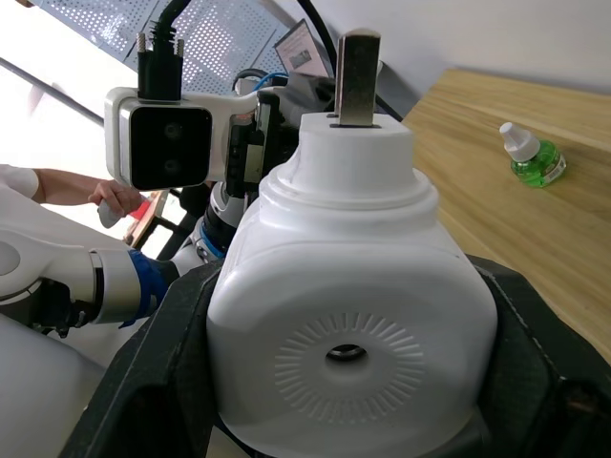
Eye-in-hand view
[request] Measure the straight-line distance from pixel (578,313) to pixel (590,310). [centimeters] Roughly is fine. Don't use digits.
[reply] One centimetre
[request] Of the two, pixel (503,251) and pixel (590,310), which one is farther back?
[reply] Pixel (503,251)
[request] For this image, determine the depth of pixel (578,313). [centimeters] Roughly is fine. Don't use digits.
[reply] Thirty-five centimetres
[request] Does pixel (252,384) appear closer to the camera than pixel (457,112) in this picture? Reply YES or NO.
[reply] YES
